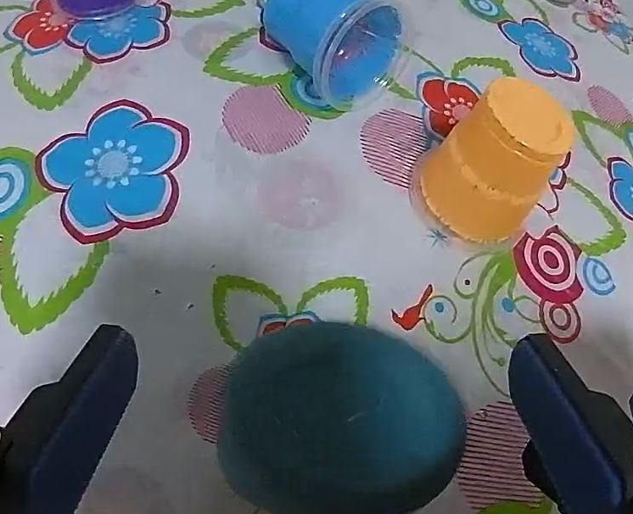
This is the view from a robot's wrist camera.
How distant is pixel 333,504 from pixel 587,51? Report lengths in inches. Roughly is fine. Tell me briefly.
Straight-line distance, pixel 587,51 to pixel 333,504: 19 in.
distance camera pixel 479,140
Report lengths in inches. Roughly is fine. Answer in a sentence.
From the viewpoint of this photo, pixel 479,140 is 10 in away.
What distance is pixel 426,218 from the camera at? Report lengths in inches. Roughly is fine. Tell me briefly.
The scene depth at pixel 426,218 is 12 in.
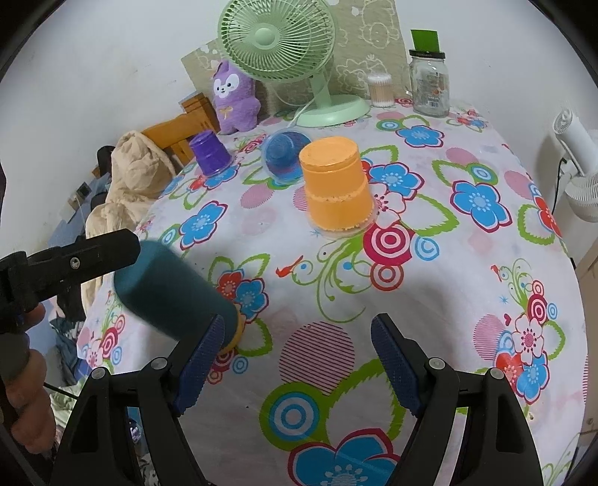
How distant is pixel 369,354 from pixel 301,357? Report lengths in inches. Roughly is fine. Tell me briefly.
Straight-line distance, pixel 301,357 to pixel 369,354: 2 in.
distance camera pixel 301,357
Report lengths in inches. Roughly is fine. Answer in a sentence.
From the viewpoint of this photo, pixel 301,357 is 7 in away.
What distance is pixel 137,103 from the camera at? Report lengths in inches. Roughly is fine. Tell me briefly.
The scene depth at pixel 137,103 is 22 in.
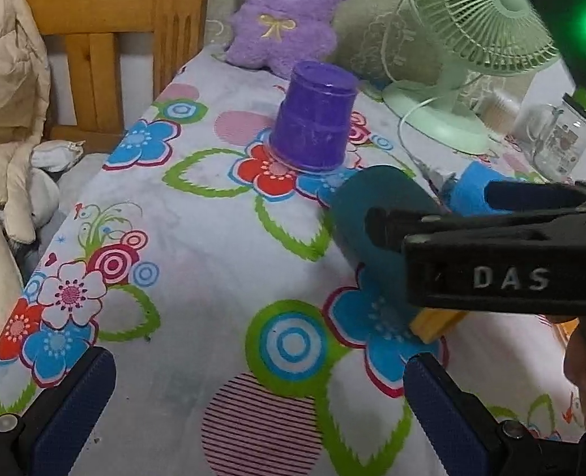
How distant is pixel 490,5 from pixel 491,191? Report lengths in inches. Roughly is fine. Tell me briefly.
Straight-line distance, pixel 491,191 to pixel 490,5: 8 in.
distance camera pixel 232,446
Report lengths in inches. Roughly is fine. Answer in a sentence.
From the viewpoint of this photo, pixel 232,446 is 5 in away.
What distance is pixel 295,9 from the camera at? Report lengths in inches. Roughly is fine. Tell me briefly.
The scene depth at pixel 295,9 is 14 in.
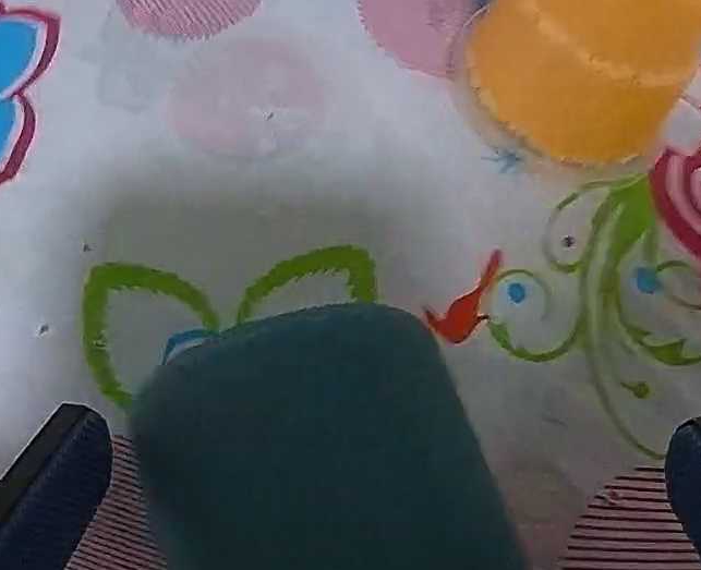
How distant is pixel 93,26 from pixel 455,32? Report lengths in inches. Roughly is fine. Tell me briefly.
Straight-line distance, pixel 455,32 to pixel 93,26: 5 in.
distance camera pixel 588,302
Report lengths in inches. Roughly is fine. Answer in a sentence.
From the viewpoint of this photo, pixel 588,302 is 7 in away.
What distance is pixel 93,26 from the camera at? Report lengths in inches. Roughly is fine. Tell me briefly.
The scene depth at pixel 93,26 is 8 in.
